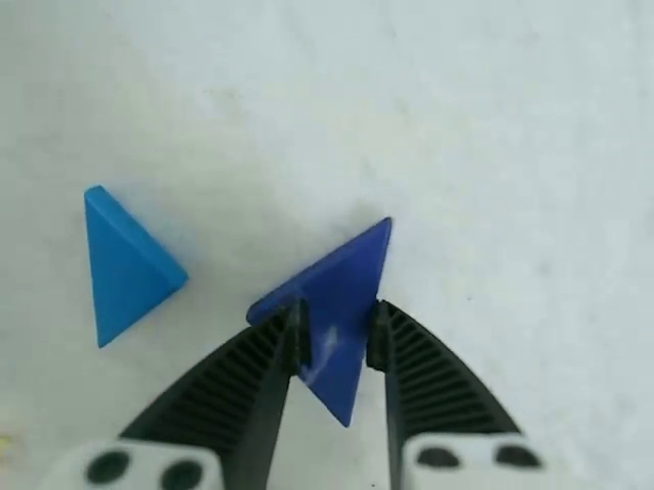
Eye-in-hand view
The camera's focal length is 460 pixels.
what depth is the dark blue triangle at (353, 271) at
~12.2 centimeters
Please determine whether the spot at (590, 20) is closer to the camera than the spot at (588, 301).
Yes
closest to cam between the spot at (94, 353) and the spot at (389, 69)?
The spot at (389, 69)
